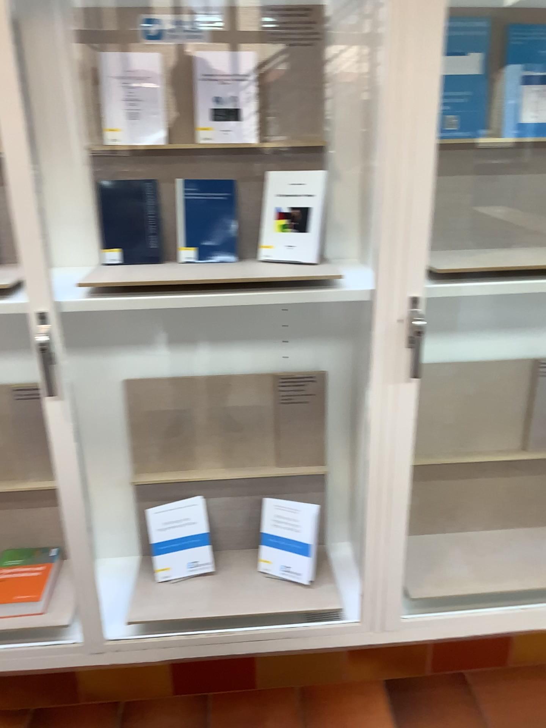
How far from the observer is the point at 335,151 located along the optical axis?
5.09 ft

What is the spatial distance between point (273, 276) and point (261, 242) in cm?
22

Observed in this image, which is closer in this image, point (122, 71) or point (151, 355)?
point (122, 71)

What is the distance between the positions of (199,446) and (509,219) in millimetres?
1114

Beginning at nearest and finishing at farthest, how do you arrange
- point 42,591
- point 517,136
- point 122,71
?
point 122,71, point 517,136, point 42,591

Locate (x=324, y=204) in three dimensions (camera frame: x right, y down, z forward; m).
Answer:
(0.14, -0.41, 1.62)

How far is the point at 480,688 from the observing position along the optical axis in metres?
1.71

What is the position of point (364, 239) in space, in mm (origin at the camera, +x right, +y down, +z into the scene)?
(207, -263, 1357)

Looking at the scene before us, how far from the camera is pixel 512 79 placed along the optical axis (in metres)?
1.58

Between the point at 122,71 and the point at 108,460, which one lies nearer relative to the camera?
the point at 122,71

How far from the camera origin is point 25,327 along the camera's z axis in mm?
1500

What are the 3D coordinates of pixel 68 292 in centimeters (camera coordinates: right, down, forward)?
(-47, -15, 140)

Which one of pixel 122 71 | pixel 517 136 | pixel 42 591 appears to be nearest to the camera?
pixel 122 71

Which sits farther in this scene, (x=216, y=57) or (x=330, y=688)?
(x=330, y=688)

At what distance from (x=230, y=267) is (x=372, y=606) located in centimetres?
101

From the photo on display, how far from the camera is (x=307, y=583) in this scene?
1.82m

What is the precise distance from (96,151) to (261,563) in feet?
4.10

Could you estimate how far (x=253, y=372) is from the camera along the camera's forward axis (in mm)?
1797

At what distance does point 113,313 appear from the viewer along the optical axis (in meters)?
1.68

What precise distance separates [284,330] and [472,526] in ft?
3.07

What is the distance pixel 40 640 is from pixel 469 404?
144cm

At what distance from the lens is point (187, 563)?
1.87m

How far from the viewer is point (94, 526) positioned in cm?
190
